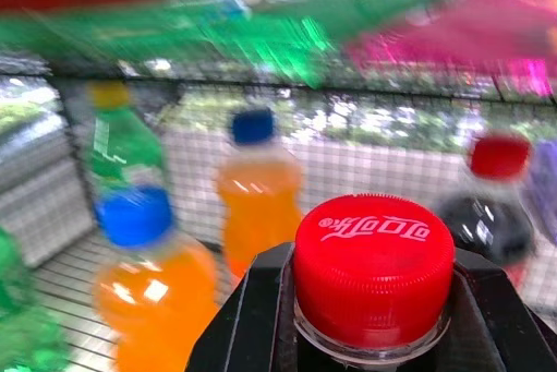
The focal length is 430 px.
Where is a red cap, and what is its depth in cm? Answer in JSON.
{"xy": [375, 264], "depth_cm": 7.1}
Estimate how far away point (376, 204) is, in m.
0.088
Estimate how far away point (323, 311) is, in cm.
7.4
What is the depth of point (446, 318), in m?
0.078
